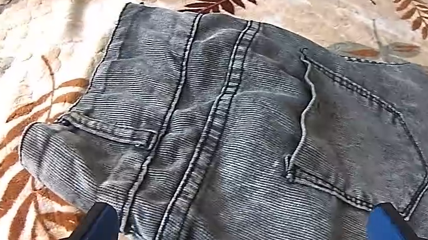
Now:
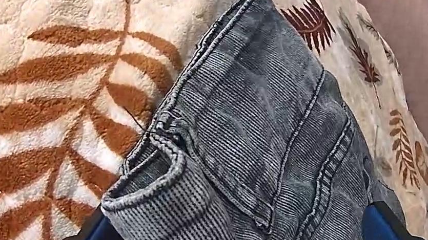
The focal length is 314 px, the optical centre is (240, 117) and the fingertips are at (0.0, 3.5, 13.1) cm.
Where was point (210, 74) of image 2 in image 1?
[100, 78]
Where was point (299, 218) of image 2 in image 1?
[196, 129]
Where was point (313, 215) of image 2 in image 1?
[211, 121]
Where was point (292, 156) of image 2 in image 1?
[189, 90]
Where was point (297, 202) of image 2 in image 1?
[196, 118]
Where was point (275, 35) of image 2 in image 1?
[140, 25]
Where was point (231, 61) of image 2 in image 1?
[111, 62]
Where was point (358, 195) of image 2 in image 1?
[279, 84]
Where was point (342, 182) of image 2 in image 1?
[254, 82]
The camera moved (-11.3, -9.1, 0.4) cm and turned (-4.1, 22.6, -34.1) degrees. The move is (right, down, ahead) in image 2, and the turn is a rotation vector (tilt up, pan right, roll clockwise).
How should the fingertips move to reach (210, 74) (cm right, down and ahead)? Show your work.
In image 1: (100, 78)
Lens distortion: large, but it mostly cancels out here
Corrected for the turn = (100, 78) rotated by (4.1, -22.6, 34.1) degrees = (-12, -97)
Shift in x = -12 - 210 = -222 px
Pixels from centre = -12 - 240 = -252 px
Depth = (focal length × move right - pixels from centre × move ahead) / shift = (314 × (-11.3) - (-252) × 0.4) / (-222) = (-3548.2 - (-100.8)) / (-222) = -3447.4 / (-222) = 15.5 cm
Right of the camera = (x - centre x) × depth / focal length = (210 - 240) × 15.5 / 314 = -1.5 cm
Down from the camera = (y - centre y) × depth / focal length = (74 - 117) × 15.5 / 314 = -2.1 cm
Offset = (right, down, depth) - fingertips = (-1.5, -2.1, 15.5) - (0.0, 3.5, 13.1) = (-1.5, -5.6, 2.4) cm
Would closing now pinch that exact spot? no
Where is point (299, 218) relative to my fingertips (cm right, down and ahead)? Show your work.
In image 1: (196, 129)
Lens distortion: small
Corrected for the turn = (196, 129) rotated by (4.1, -22.6, 34.1) degrees = (71, 37)
Shift in x = 71 - 299 = -228 px
Pixels from centre = 71 - 240 = -169 px
Depth = (focal length × move right - pixels from centre × move ahead) / shift = (314 × (-11.3) - (-169) × 0.4) / (-228) = (-3548.2 - (-67.6)) / (-228) = -3480.6 / (-228) = 15.3 cm
Right of the camera ≈ 3.0 cm
Down from the camera ≈ 5.2 cm
Offset = (right, down, depth) - fingertips = (3.0, 5.2, 15.3) - (0.0, 3.5, 13.1) = (3.0, 1.7, 2.2) cm
Would closing now pinch that exact spot? no
